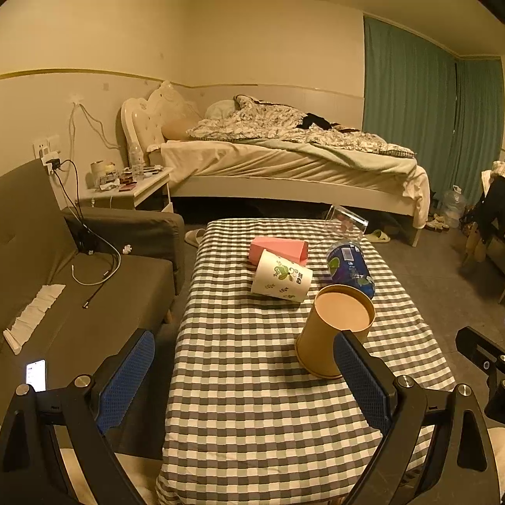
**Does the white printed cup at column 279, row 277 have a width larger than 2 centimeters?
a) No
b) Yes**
b

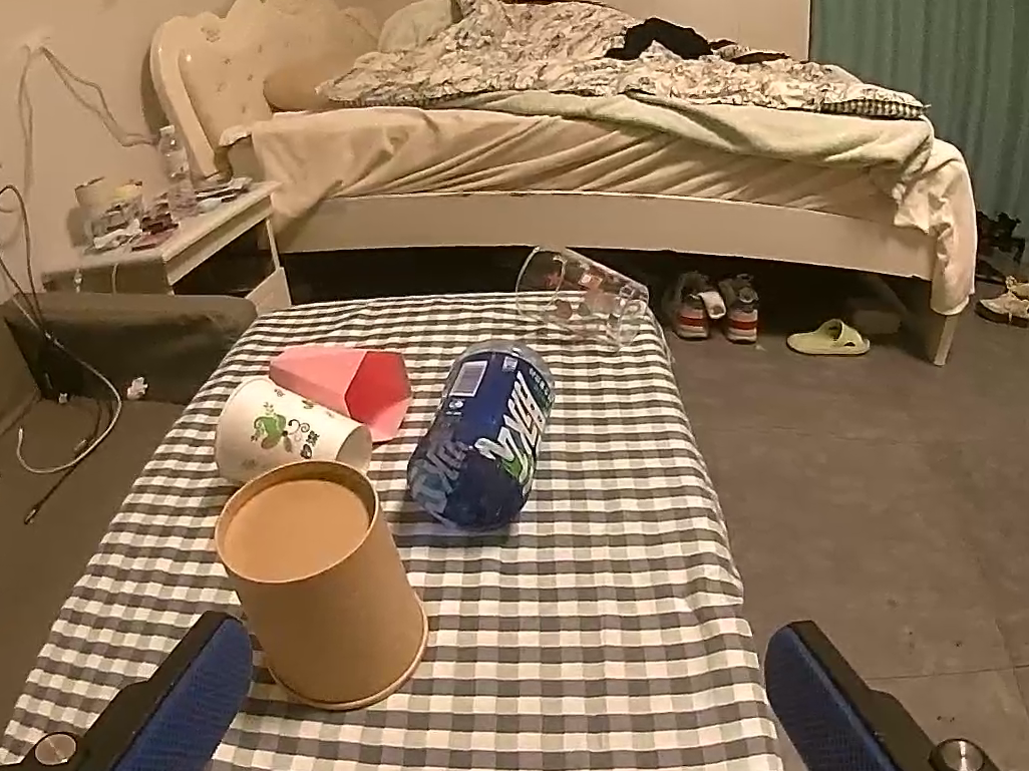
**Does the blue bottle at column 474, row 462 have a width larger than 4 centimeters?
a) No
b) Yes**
b

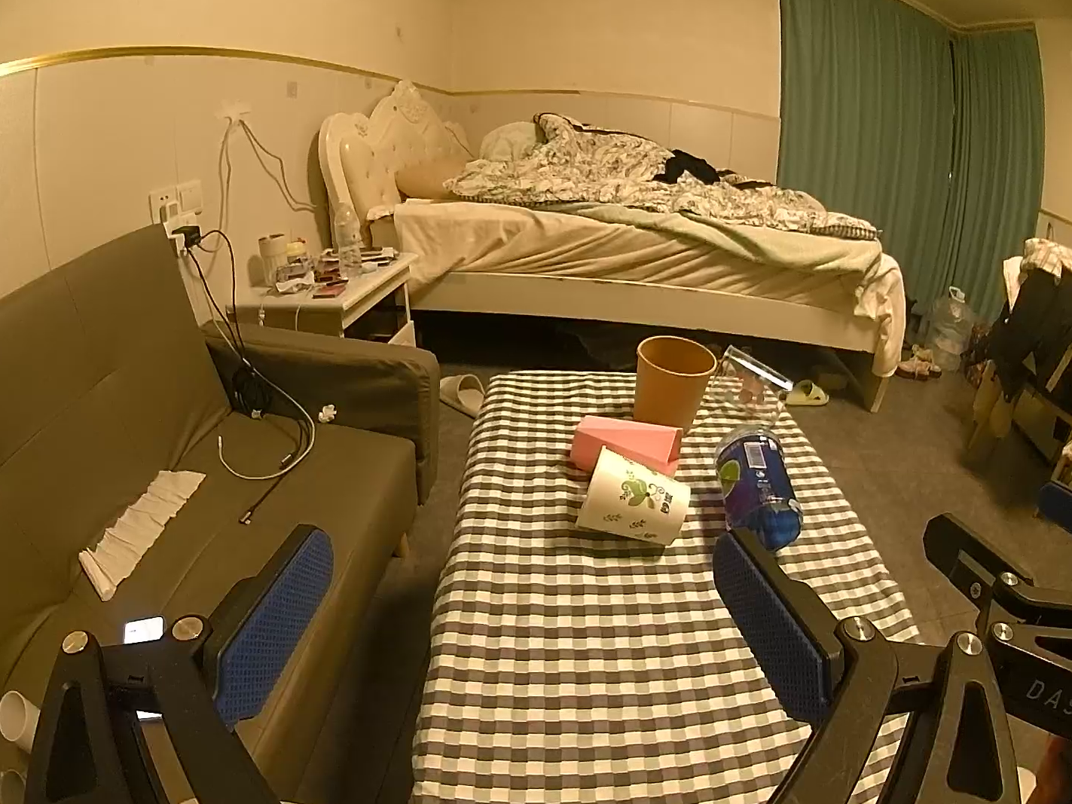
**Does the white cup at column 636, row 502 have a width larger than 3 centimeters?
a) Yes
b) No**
a

